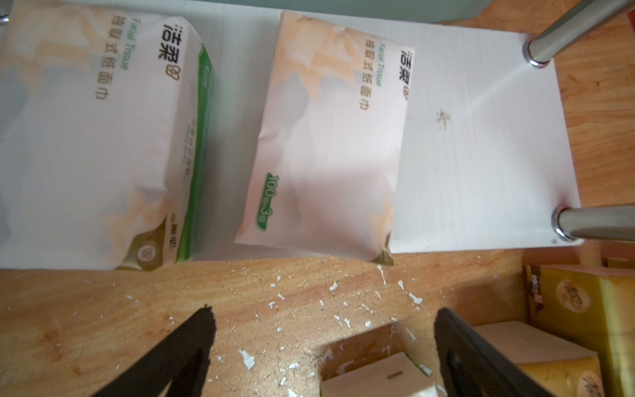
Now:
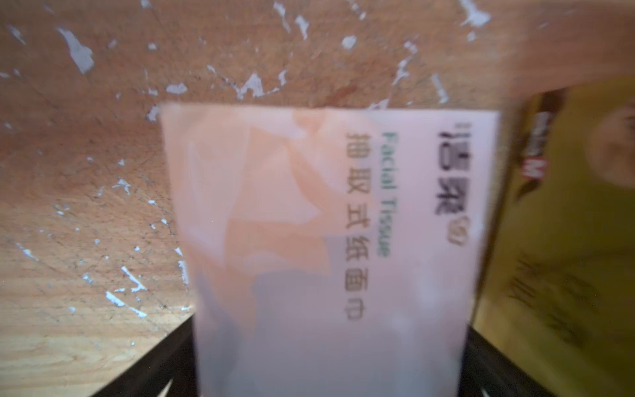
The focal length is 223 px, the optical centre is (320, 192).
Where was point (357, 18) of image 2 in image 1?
[368, 315]
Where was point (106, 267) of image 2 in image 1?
out of view
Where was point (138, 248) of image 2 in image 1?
out of view
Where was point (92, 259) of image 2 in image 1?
out of view
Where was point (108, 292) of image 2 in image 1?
out of view
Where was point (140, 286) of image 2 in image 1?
out of view
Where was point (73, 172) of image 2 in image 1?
out of view
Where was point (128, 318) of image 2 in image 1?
out of view
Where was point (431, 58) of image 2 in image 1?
[402, 323]
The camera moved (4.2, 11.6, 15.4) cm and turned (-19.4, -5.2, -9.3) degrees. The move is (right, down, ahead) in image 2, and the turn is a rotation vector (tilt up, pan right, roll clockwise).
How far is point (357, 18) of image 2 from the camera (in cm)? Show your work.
Same point in image 1: (368, 315)
Lens distortion: small, but non-square pixels can throw off triangulation
Estimated depth ≈ 9.7 cm
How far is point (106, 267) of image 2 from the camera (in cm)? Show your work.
Same point in image 1: out of view, so can't triangulate
Estimated depth ≈ 11.4 cm
